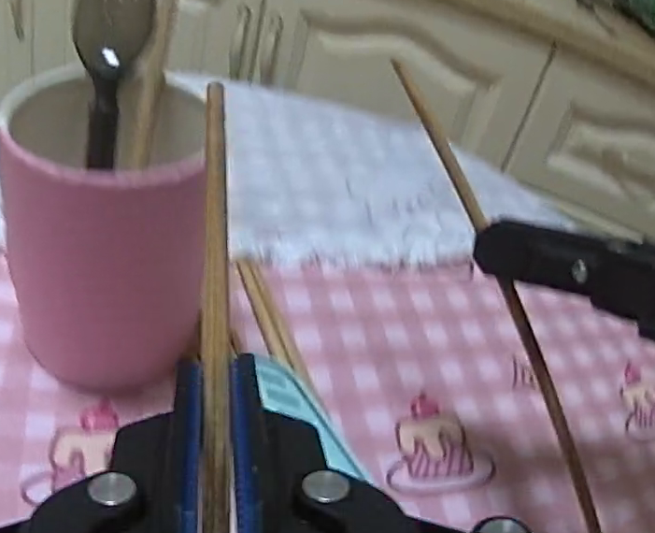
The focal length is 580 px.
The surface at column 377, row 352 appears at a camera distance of 283 mm.
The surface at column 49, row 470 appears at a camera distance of 191 mm.
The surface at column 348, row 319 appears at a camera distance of 295 mm.
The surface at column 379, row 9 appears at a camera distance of 727 mm.
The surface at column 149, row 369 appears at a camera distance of 227 mm.
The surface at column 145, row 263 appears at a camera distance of 184 mm.
